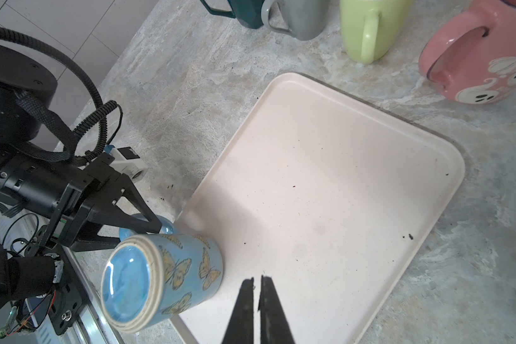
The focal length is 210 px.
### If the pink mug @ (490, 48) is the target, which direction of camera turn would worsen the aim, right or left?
left

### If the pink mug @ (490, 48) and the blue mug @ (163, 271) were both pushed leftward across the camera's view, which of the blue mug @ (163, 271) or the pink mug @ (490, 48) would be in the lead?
the blue mug

